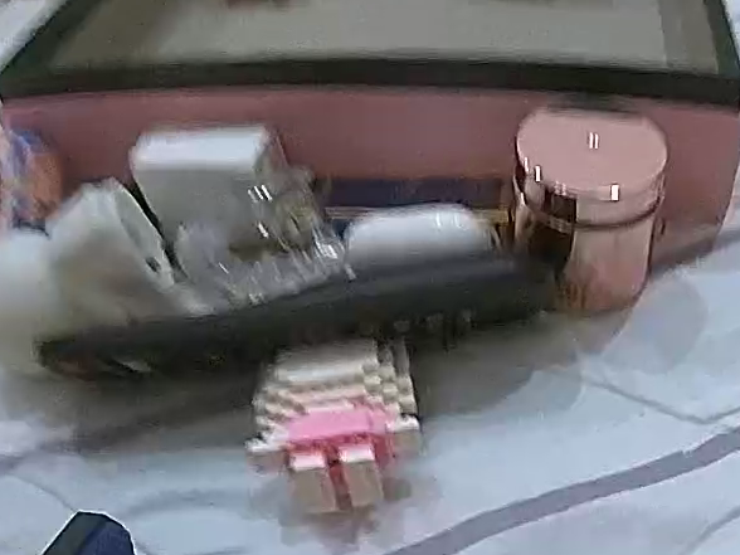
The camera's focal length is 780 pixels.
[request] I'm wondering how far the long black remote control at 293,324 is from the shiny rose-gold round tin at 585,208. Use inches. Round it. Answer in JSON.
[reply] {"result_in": 3}
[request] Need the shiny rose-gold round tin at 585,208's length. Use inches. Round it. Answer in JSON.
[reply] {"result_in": 2}
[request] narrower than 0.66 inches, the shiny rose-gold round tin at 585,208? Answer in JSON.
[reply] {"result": false}
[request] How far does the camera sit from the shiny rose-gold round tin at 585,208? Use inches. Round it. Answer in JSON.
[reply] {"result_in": 8}
